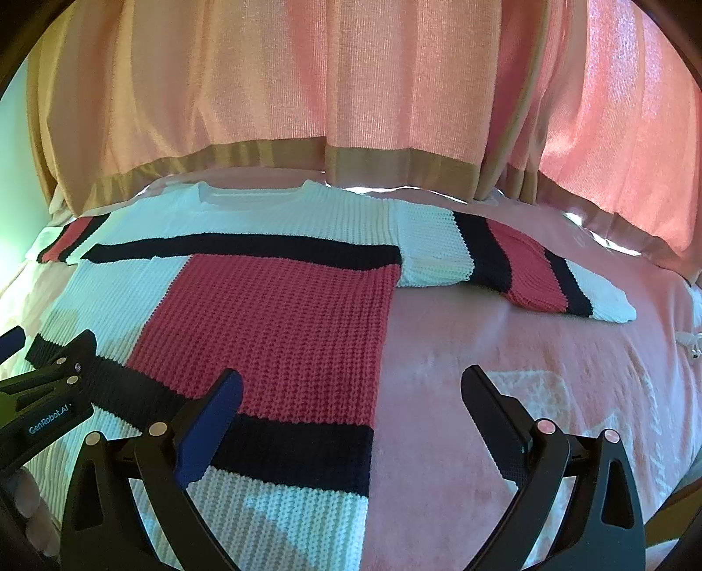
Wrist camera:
Weighing the pink bedspread at (527, 374) against the spot at (177, 119) for camera distance, the nearer is the pink bedspread at (527, 374).
In camera coordinates, the spot at (504, 97) has a depth of 30.5 centimeters.
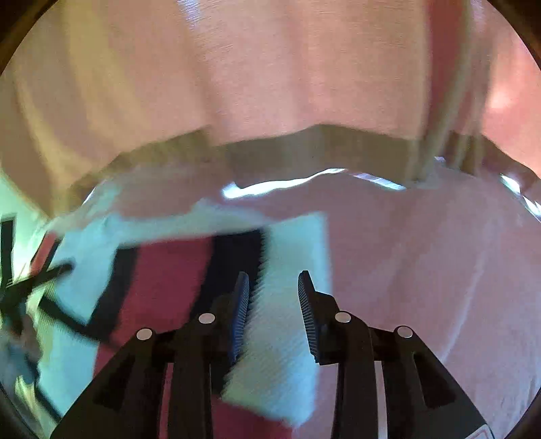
Weighing the spot at (236, 66) against the spot at (377, 145) for camera distance, the nearer is the spot at (236, 66).
In camera coordinates, the sweater at (284, 304) has a depth of 15.0 centimeters.
